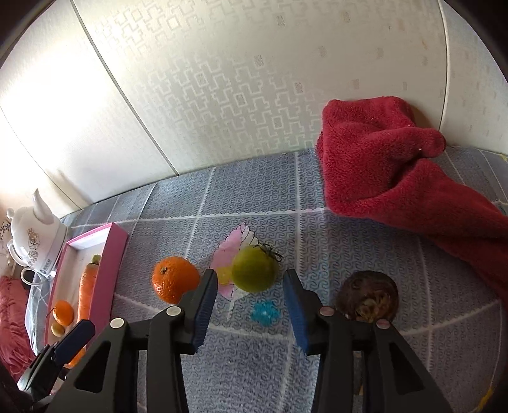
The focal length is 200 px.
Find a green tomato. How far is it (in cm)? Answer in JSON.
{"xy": [254, 268], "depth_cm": 12.1}
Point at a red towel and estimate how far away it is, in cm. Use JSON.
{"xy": [373, 151], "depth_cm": 10.4}
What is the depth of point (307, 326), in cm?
6.9
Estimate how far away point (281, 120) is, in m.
0.193
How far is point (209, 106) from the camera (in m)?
0.186
